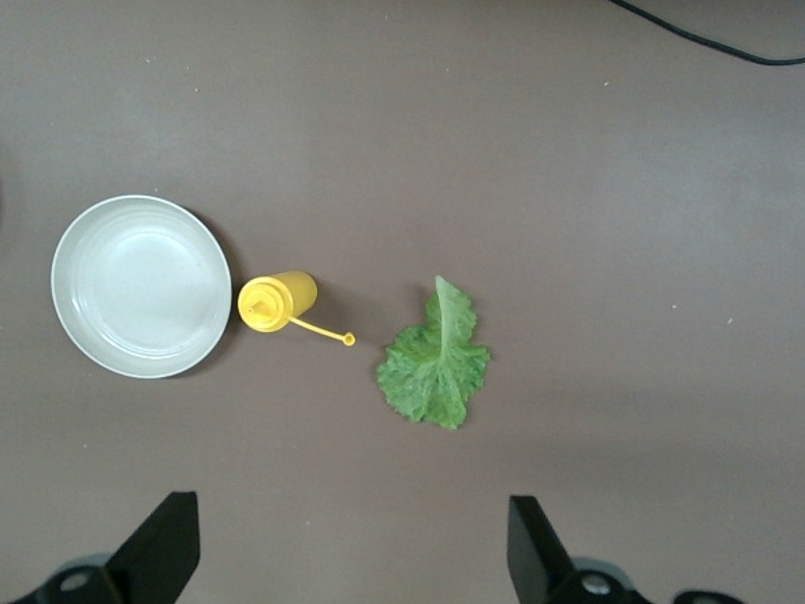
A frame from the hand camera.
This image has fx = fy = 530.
(1) Would a block dropped immediately to the image-right of the green lettuce leaf crowd the space between the green lettuce leaf and the yellow squeeze bottle at (272, 302)?
(A) no (B) yes
Solution: (A)
(2) If the image is rotated 180 degrees, which side of the green lettuce leaf does the yellow squeeze bottle at (272, 302) end up on: right or left?
(A) right (B) left
Solution: (A)
